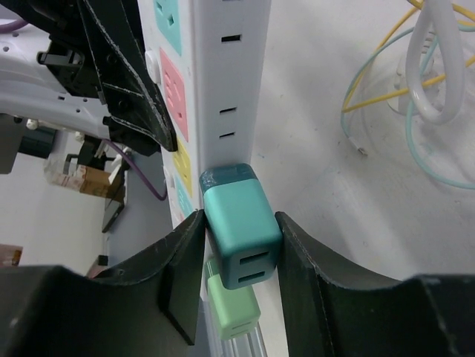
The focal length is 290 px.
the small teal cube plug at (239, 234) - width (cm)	3
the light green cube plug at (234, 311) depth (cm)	18
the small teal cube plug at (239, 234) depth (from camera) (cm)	12
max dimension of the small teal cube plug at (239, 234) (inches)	2
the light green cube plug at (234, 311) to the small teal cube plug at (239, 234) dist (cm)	8
